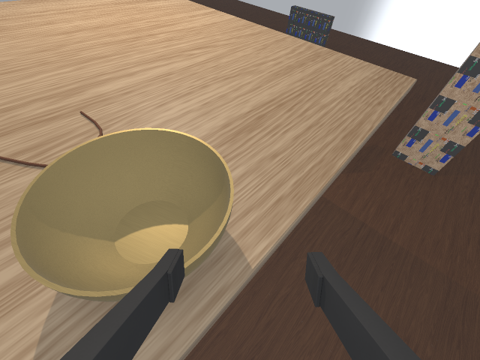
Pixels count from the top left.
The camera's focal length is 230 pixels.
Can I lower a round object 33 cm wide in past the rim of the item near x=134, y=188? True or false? false
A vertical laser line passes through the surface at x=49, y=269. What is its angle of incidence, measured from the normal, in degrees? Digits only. 75
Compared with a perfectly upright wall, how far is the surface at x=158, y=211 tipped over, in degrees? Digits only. 90
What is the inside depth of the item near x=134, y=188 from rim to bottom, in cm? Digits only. 7
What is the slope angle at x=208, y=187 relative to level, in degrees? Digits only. 55
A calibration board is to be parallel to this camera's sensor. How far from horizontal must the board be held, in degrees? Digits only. 41
